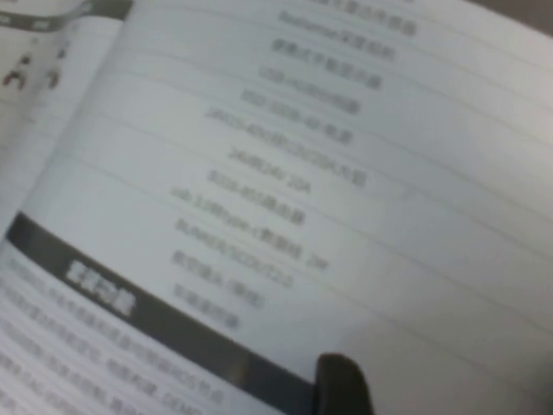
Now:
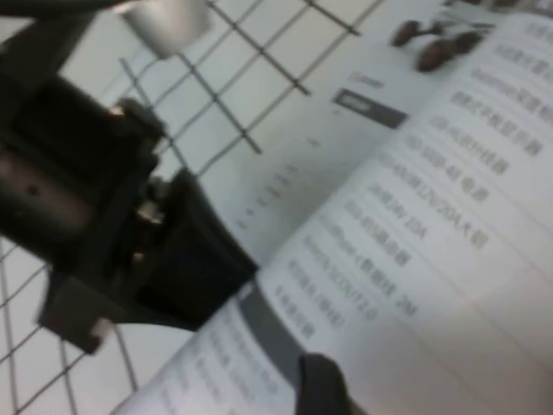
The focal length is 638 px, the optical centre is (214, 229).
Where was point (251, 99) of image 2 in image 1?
out of view
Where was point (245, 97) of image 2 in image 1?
out of view
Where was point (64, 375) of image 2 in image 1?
out of view
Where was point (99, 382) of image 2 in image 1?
out of view
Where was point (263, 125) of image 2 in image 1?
out of view
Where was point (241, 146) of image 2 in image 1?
out of view
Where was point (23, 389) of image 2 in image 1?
out of view
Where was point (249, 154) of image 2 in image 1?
out of view
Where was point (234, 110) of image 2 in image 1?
out of view
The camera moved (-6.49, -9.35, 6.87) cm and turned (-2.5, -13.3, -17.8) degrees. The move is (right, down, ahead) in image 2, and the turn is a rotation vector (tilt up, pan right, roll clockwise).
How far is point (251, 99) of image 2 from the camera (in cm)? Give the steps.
In image 1: out of view, so can't triangulate
Estimated depth ≈ 38.5 cm
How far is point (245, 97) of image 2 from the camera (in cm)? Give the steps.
In image 1: out of view, so can't triangulate
Estimated depth ≈ 39.0 cm
